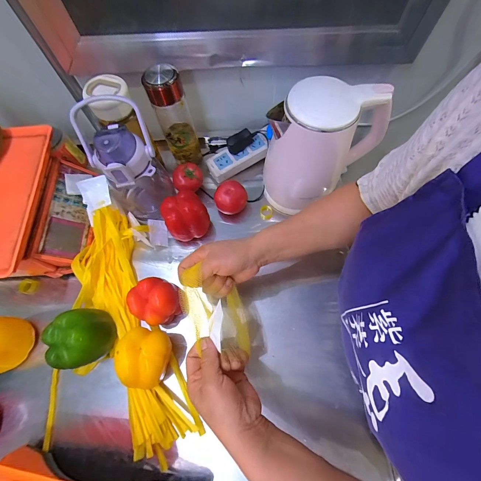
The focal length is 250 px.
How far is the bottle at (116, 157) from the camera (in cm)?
46.4
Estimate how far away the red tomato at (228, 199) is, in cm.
52.8
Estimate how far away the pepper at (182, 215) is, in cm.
49.1
